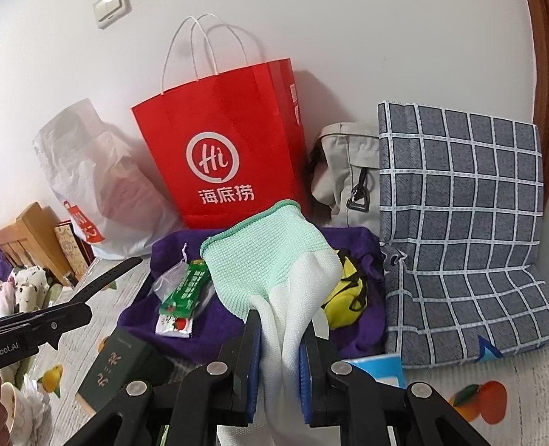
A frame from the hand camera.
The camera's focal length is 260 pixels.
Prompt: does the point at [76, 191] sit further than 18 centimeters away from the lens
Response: yes

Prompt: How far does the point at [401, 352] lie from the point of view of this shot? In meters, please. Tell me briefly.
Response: Seen from the camera, the point at [401, 352] lies at a depth of 0.22 meters.

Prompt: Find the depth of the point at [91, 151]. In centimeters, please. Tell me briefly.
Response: The range from the camera to the point at [91, 151] is 34 centimeters.

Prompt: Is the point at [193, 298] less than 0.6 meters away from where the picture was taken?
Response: yes

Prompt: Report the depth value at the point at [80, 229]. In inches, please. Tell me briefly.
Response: The estimated depth of the point at [80, 229] from the camera is 17 inches.

